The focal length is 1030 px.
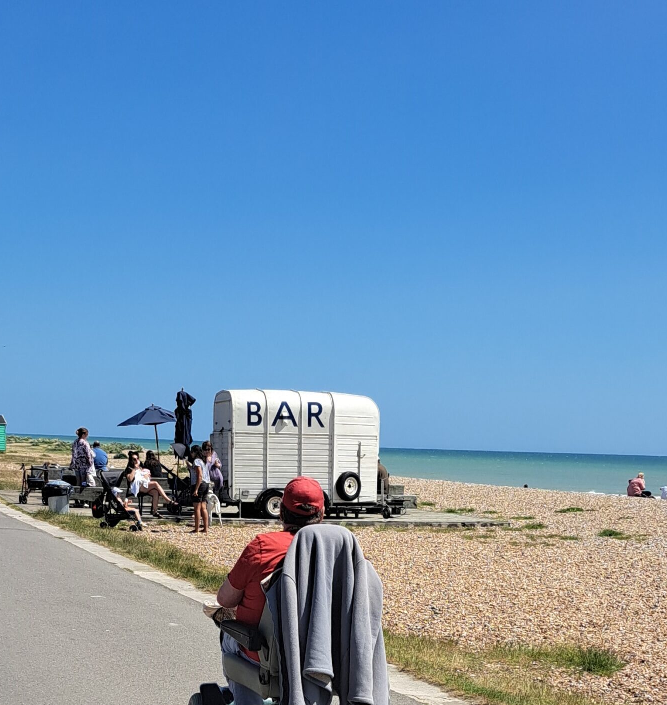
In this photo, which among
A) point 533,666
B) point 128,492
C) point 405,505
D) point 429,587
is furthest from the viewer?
point 405,505

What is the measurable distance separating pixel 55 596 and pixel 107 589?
866mm

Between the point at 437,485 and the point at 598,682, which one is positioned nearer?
the point at 598,682

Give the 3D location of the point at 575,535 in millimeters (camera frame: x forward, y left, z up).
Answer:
(22657, -5280, -4004)

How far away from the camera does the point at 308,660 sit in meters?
4.73

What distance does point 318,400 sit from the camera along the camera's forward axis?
22.8 meters

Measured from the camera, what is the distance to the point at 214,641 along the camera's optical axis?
28.9 feet

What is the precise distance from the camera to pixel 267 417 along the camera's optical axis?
22166 mm

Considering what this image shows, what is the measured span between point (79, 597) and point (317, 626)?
677 cm

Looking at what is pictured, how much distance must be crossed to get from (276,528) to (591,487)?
5208 centimetres

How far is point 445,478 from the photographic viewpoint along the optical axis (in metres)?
75.0

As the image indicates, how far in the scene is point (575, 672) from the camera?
28.8ft

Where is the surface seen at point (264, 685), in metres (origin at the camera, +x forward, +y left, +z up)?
(5.00, 0.34, -1.63)

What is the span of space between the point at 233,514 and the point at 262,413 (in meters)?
3.24

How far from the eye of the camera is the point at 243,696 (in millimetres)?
5246

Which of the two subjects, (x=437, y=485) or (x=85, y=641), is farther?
(x=437, y=485)

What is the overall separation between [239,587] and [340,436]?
58.2 feet

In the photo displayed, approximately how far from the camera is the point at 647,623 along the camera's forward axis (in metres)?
11.3

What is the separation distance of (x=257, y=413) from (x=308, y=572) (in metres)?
17.4

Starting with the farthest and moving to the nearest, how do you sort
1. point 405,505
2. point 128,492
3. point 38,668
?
point 405,505, point 128,492, point 38,668

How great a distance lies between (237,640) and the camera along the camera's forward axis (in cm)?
503

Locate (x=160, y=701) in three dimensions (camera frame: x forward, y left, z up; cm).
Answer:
(660, 112, -227)
